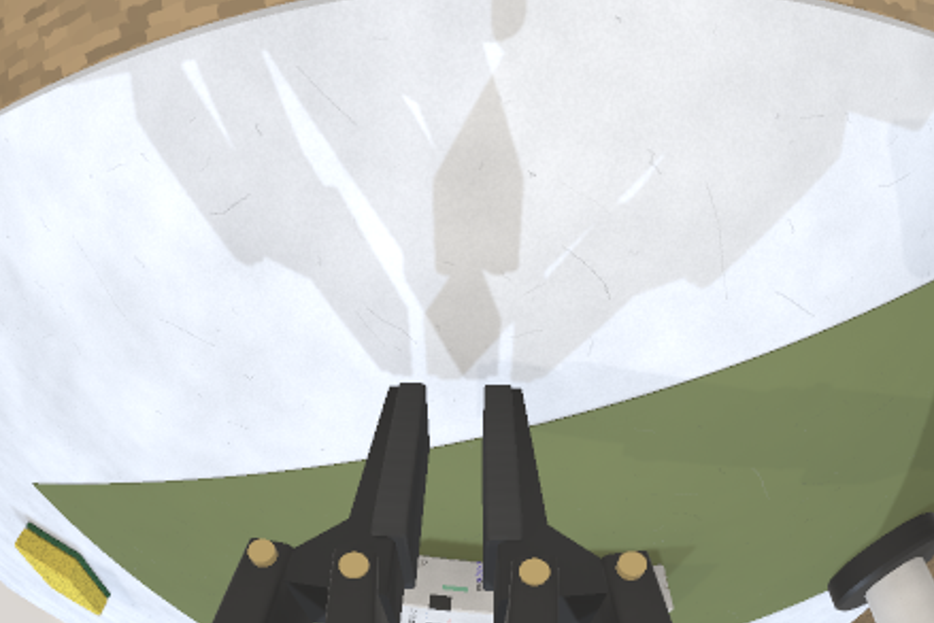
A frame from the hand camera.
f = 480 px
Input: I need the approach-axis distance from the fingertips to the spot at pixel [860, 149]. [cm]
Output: 1 cm
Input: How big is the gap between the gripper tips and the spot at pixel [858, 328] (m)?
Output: 0.12 m
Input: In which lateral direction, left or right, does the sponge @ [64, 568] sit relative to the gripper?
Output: left
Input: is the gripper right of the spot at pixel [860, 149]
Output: no
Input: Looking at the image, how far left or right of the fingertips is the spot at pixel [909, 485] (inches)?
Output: 9 in right
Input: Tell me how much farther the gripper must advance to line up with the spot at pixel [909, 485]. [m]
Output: 0.01 m
